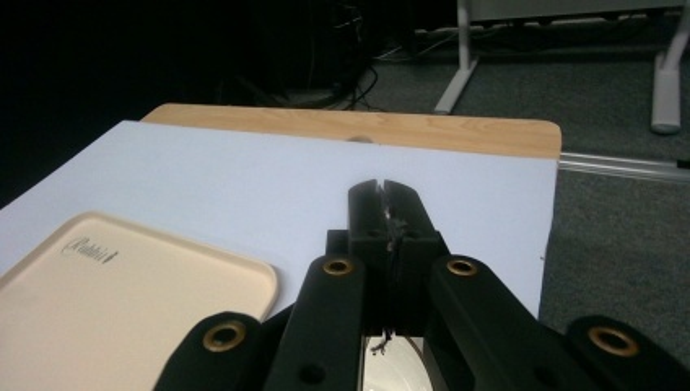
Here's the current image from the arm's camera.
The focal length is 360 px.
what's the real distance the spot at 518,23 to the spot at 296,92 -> 1.25 meters
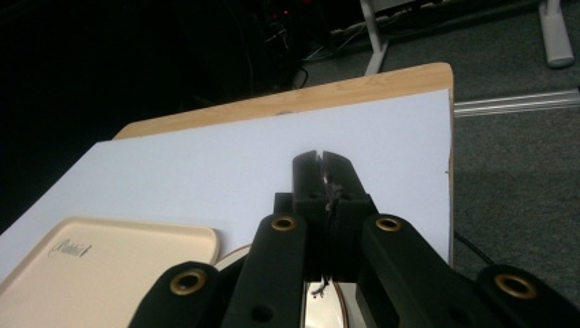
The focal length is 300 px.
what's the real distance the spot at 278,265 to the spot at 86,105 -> 1.41 meters
